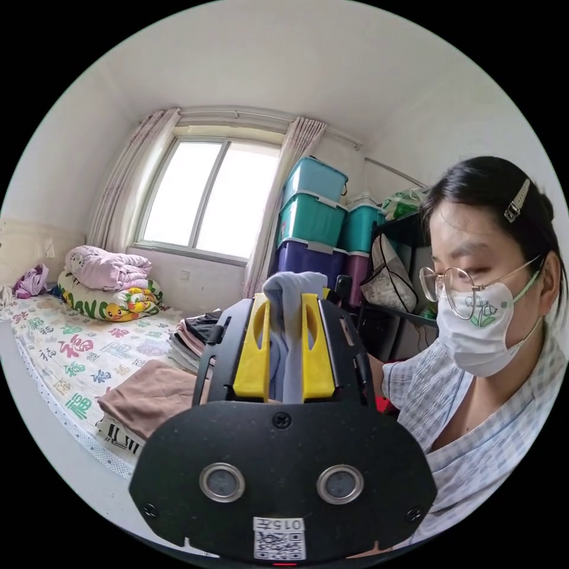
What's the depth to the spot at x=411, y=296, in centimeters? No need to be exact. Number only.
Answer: 66
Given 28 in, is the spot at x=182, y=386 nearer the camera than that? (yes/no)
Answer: Yes
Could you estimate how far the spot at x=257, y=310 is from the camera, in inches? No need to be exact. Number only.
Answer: 4
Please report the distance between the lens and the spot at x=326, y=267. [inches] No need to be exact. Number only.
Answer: 39
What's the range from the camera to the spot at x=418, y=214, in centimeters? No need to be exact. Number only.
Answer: 55
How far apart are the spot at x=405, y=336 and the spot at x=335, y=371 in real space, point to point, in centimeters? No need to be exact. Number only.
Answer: 122
